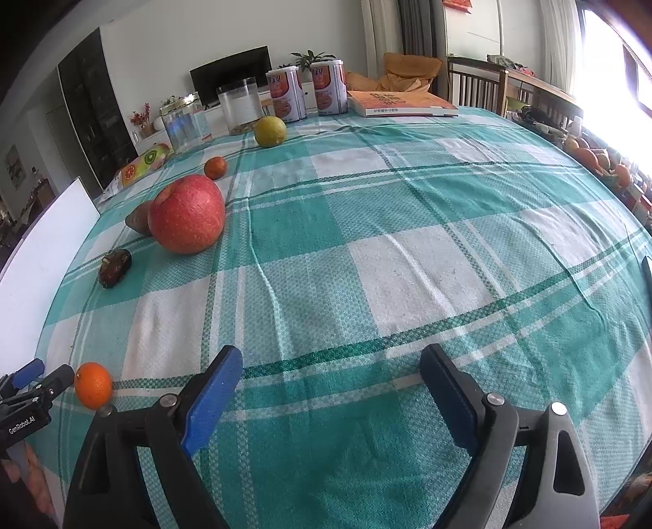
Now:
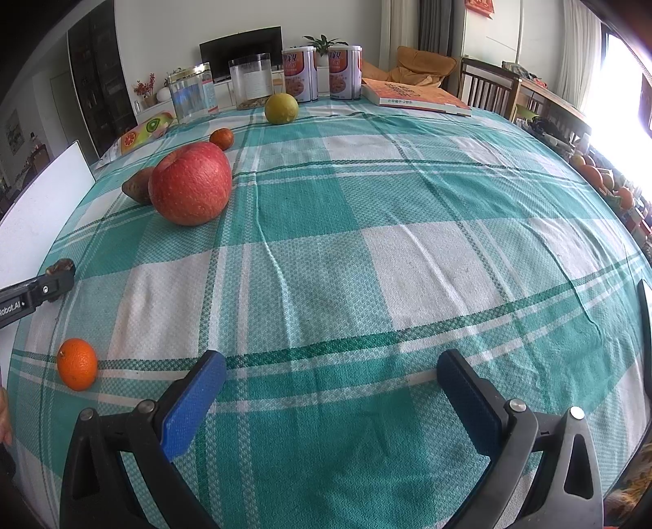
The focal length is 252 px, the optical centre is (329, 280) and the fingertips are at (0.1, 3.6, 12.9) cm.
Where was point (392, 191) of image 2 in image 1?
[377, 202]
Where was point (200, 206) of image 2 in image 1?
[196, 236]
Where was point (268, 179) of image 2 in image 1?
[260, 203]
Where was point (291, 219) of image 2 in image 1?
[281, 240]
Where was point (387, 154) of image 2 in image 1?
[373, 166]
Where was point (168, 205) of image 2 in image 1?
[166, 237]
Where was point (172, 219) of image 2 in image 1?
[172, 249]
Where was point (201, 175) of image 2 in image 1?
[194, 207]
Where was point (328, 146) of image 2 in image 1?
[316, 165]
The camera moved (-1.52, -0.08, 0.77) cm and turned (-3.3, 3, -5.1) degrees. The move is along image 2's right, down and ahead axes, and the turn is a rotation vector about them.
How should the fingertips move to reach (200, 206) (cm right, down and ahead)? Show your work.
In image 1: (196, 236)
Lens distortion: significant, but it mostly cancels in the depth
With the camera's turn undone = (196, 236) rotated by (3.3, -3, 5.1) degrees = (182, 207)
Parallax in x = 182 - 200 = -18 px
Pixels from centre = 182 - 329 = -147 px
Depth = (focal length · move right - pixels from centre · move ahead) / parallax = (252 · (-1.52) - (-147) · 0.77) / (-18) = (-383.04 - (-113.19)) / (-18) = -269.85 / (-18) = 15.0 cm
Right of the camera ≈ -8.9 cm
Down from the camera ≈ -5.0 cm
Offset = (right, down, depth) - fingertips = (-8.9, -5.0, 15.0) - (0.1, 3.6, 12.9) = (-9.0, -8.6, 2.1) cm
Is that point where the fingertips would close? no
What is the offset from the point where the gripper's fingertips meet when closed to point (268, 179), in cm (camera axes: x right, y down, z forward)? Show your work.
In image 1: (260, 203)
Lens distortion: small
With the camera's turn undone = (260, 203) rotated by (3.3, -3, 5.1) degrees = (252, 179)
Parallax in x = 252 - 268 = -16 px
Pixels from centre = 252 - 329 = -77 px
Depth = (focal length · move right - pixels from centre · move ahead) / parallax = (252 · (-1.52) - (-77) · 0.77) / (-16) = (-383.04 - (-59.29)) / (-16) = -323.75 / (-16) = 20.2 cm
Right of the camera ≈ -5.3 cm
Down from the camera ≈ -8.8 cm
Offset = (right, down, depth) - fingertips = (-5.3, -8.8, 20.2) - (0.1, 3.6, 12.9) = (-5.4, -12.4, 7.3) cm
Is that point where the fingertips would close? no
